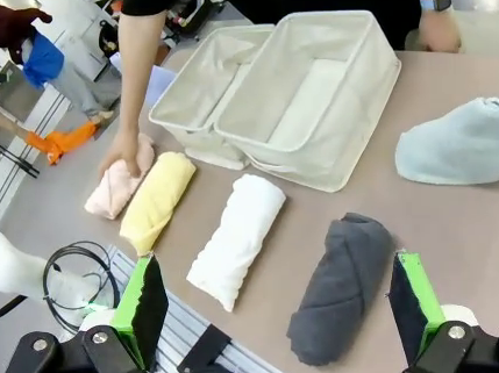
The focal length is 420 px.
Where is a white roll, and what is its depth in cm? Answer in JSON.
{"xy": [218, 271], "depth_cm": 63.6}
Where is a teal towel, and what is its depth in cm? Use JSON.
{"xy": [465, 148], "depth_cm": 46.7}
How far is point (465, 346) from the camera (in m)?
0.098
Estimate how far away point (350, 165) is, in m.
0.679
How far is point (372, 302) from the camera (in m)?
0.549
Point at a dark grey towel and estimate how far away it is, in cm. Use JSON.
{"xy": [347, 277], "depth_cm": 52.2}
